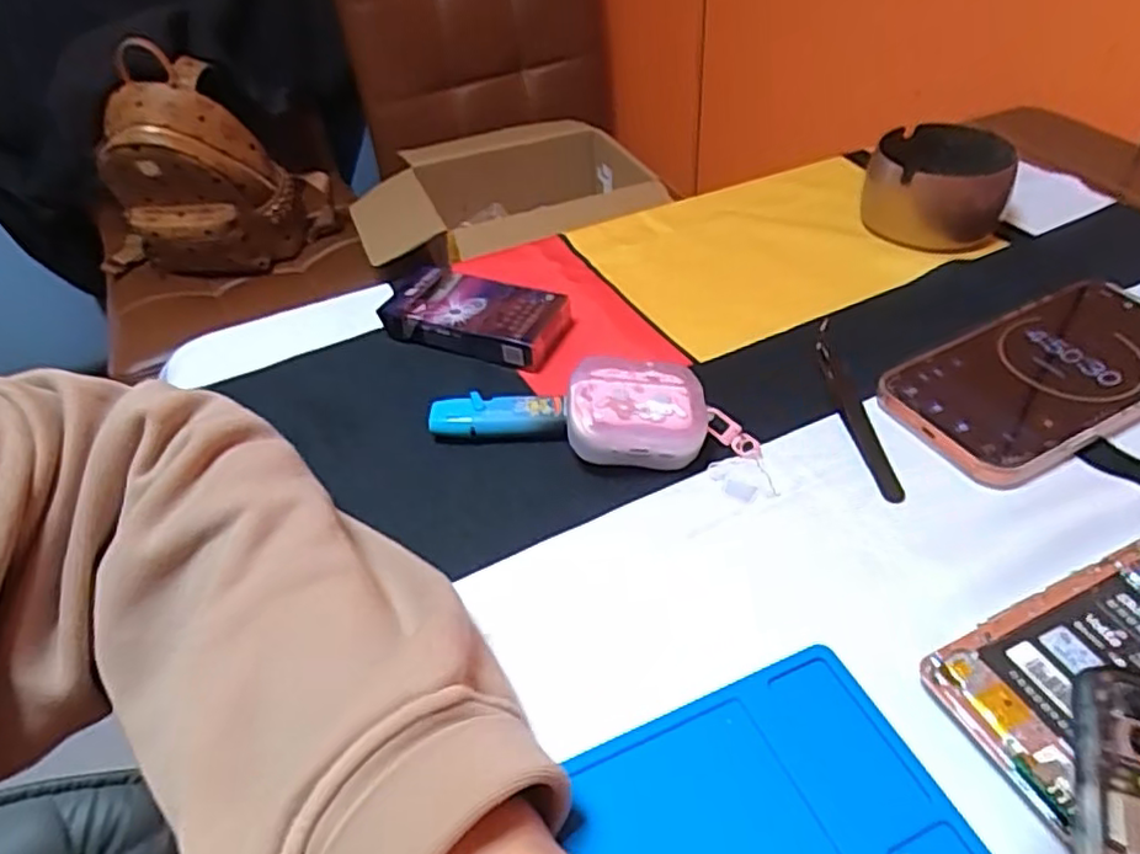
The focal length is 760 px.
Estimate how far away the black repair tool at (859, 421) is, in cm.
38.7
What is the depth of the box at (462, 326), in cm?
44.4
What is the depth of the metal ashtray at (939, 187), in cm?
48.8
